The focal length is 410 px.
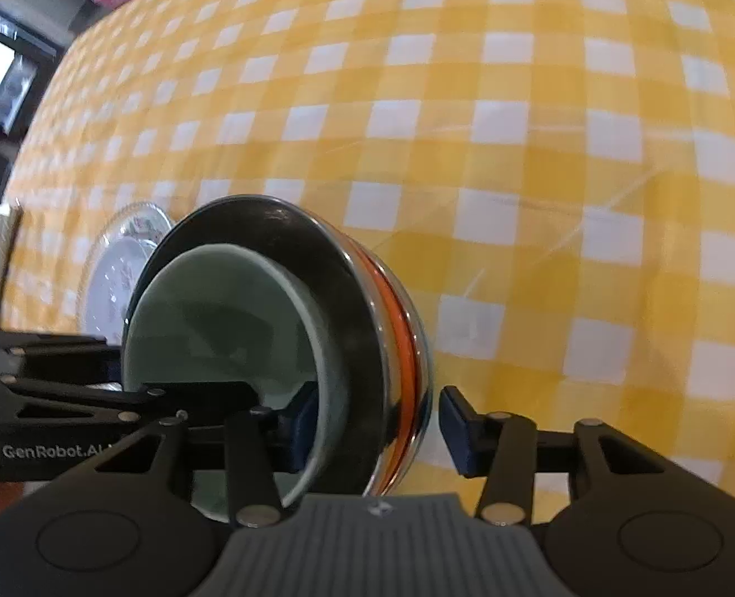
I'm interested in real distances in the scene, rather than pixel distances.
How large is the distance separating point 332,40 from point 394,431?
289 mm

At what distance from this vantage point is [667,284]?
169 mm

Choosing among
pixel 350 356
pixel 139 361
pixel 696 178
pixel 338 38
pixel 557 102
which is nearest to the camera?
pixel 350 356

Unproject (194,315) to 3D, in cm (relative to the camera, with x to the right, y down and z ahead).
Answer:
(-6.6, 0.7, 15.0)

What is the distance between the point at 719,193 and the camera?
160 mm

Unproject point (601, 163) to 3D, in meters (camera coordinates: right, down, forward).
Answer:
(0.125, -0.073, 0.191)

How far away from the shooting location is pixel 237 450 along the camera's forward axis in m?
0.078

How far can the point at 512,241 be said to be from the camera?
0.206m

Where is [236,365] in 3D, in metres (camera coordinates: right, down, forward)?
(-0.053, 0.027, 0.162)

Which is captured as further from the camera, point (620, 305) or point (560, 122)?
point (560, 122)

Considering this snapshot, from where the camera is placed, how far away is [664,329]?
0.167m

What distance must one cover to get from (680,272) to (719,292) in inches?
1.02

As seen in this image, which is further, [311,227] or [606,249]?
[606,249]

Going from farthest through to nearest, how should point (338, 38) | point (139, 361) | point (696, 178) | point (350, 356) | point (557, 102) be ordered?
point (338, 38) > point (557, 102) > point (696, 178) > point (139, 361) > point (350, 356)

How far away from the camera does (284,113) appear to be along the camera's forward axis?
11.09 inches

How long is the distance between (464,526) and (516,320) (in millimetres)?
158

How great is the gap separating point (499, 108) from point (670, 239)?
0.123 meters

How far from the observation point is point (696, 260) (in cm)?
16.3

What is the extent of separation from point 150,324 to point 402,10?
0.273 meters

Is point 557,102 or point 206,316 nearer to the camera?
point 206,316

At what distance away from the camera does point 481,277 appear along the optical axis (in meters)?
0.209

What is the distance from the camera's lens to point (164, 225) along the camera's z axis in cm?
28.5

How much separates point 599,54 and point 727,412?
219 mm
